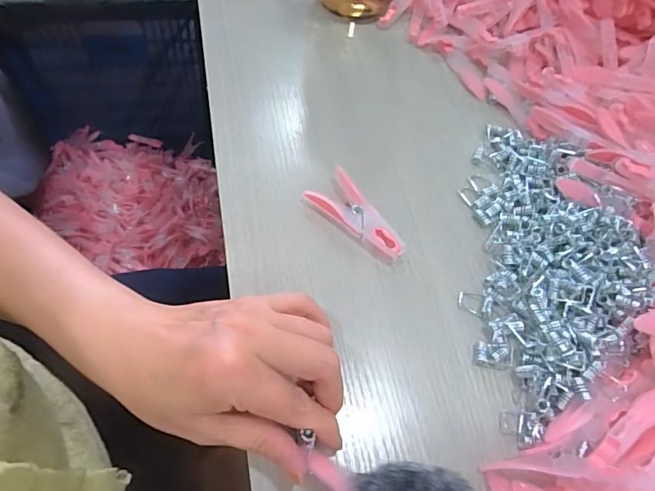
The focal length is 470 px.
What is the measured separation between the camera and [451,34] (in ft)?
1.46

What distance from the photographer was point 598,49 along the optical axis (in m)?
0.43

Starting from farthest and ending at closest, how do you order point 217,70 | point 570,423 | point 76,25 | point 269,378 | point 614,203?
point 76,25 > point 217,70 > point 614,203 > point 570,423 > point 269,378

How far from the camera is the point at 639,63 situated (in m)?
0.41

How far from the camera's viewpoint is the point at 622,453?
0.854 ft

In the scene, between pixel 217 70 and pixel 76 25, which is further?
pixel 76 25

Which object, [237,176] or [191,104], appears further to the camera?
[191,104]

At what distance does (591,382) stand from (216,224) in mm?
852

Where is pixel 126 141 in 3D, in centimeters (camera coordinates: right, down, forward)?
(-49.5, -25.7, 116.9)

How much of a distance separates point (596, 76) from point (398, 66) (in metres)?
0.17

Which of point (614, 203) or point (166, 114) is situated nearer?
point (614, 203)

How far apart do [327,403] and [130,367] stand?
10.3cm

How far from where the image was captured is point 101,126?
1.15m

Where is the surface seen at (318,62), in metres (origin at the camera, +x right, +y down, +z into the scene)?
(-0.008, -0.170, 0.440)

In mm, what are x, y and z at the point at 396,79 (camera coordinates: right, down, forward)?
(64, -152, 435)

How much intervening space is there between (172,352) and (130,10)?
0.95m

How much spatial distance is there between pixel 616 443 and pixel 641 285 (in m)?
0.11

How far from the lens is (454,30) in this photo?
1.470ft

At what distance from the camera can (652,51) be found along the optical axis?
1.357 feet

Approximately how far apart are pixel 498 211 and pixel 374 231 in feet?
0.33

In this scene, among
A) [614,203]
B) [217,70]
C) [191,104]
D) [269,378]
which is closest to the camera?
[269,378]

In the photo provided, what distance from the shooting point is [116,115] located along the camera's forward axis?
3.756 ft

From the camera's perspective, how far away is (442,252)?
0.34 m
